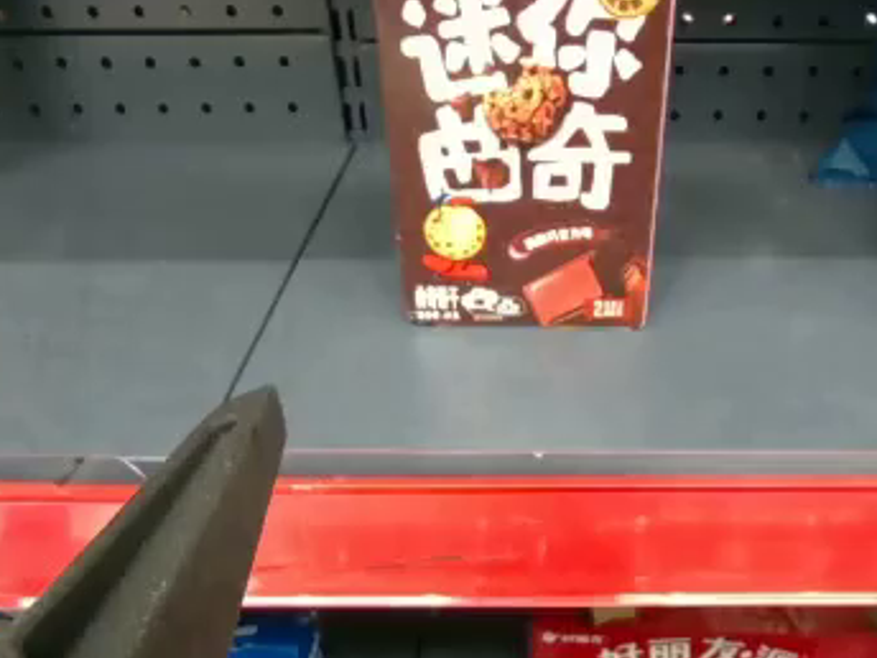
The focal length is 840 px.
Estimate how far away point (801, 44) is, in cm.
47.1
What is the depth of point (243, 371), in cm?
29.3
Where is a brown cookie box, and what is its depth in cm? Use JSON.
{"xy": [521, 151], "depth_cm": 28.2}
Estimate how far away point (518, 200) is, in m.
0.292
